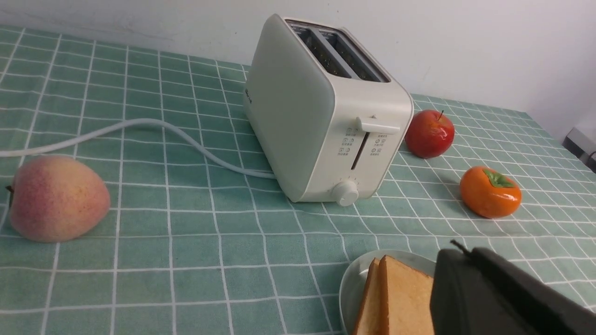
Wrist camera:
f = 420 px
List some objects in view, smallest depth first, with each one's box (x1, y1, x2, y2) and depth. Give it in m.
peach: [7, 155, 110, 243], 0.340 m
bread slice: [352, 258, 380, 335], 0.395 m
bread slice: [378, 255, 434, 335], 0.420 m
white toaster: [244, 14, 414, 206], 0.432 m
white plate: [339, 249, 435, 335], 0.446 m
orange persimmon: [460, 166, 522, 219], 0.613 m
red apple: [405, 110, 455, 159], 0.692 m

